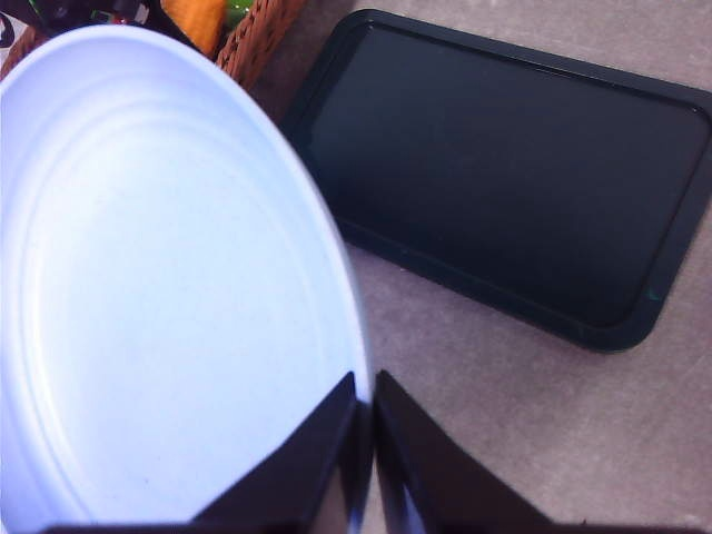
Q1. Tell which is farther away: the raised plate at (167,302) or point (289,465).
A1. the raised plate at (167,302)

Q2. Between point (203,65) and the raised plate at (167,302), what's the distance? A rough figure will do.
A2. 3in

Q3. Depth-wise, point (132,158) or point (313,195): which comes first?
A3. point (313,195)

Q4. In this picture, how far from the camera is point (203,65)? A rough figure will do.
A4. 5in

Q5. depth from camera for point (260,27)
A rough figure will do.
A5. 13in

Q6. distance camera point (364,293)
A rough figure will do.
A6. 12in

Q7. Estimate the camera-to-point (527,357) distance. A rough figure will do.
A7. 11in

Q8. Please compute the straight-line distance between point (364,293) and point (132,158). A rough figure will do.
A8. 7in

